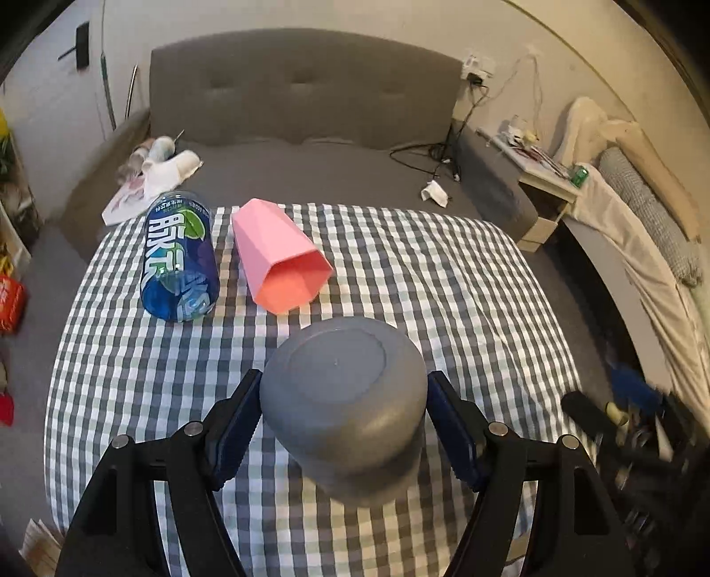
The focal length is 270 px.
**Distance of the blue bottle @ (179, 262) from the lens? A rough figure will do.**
6 in

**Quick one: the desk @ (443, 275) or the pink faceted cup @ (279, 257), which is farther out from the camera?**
the desk

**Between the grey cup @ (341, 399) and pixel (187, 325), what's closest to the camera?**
the grey cup @ (341, 399)

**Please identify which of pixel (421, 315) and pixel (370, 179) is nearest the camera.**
pixel (421, 315)

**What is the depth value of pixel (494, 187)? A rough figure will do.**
28 in

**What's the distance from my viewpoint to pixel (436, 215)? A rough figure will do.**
14 in

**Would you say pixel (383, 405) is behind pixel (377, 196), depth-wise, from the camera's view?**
no

